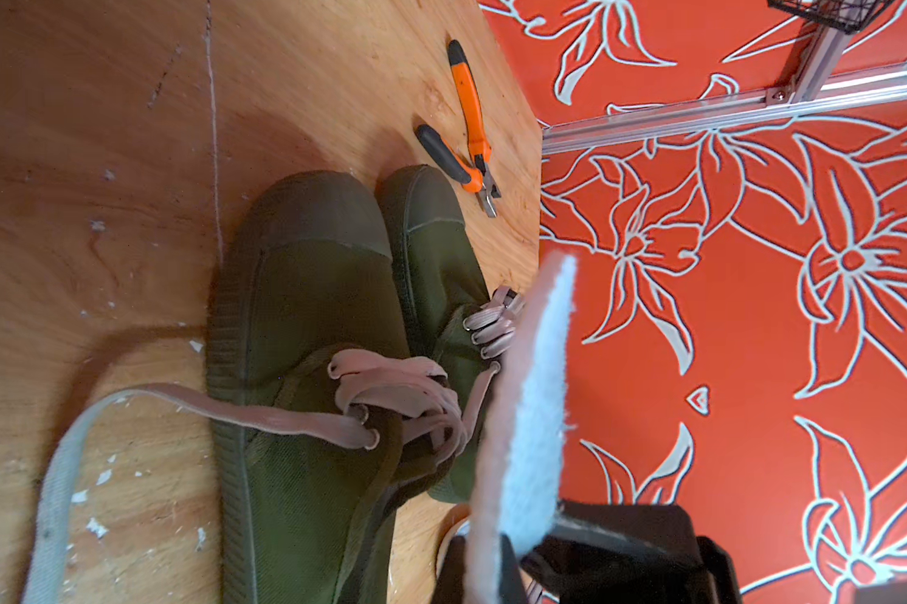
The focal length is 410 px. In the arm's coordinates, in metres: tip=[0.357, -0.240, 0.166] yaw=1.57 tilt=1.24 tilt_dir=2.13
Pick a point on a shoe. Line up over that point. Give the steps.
Shoe: pixel (458, 324)
Spot straight below the gripper: (107, 481)
Gap right in the image ≈ 0.173 m
Gap up in the image ≈ 0.062 m
Image right, in the arm's axes = (cos(yaw), sin(yaw)) = (cos(1.57), sin(1.57)) = (0.001, 1.000)
Image up, in the arm's axes = (-sin(yaw), cos(yaw)) = (-1.000, 0.001)
Move = gap right × image right + gap up × image up = 0.173 × (0.001, 1.000) + 0.062 × (-1.000, 0.001) = (-0.062, 0.173) m
Goal = tip + move = (0.357, -0.240) + (-0.062, 0.173) = (0.295, -0.067) m
Length of the move = √((-0.062)² + 0.173²) = 0.184 m
Lined up before moving (within 0.02 m)? 0.184 ≥ 0.02, so no
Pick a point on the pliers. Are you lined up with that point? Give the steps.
Pliers: pixel (474, 177)
Spot straight below the gripper: (107, 481)
Gap right in the image ≈ 0.283 m
Gap up in the image ≈ 0.208 m
Image right, in the arm's axes = (cos(yaw), sin(yaw)) = (cos(1.57), sin(1.57)) = (0.001, 1.000)
Image up, in the arm's axes = (-sin(yaw), cos(yaw)) = (-1.000, 0.001)
Move = gap right × image right + gap up × image up = 0.283 × (0.001, 1.000) + 0.208 × (-1.000, 0.001) = (-0.208, 0.283) m
Goal = tip + move = (0.357, -0.240) + (-0.208, 0.283) = (0.149, 0.043) m
Length of the move = √((-0.208)² + 0.283²) = 0.351 m
Lined up (within 0.02 m)? 0.351 ≥ 0.02, so no
